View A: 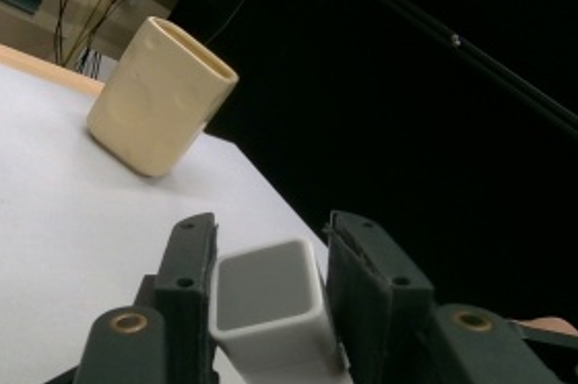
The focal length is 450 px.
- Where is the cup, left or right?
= left
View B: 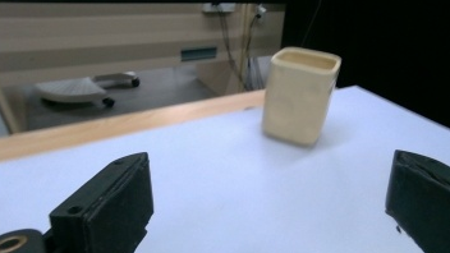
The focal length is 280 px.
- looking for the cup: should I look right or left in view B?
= right
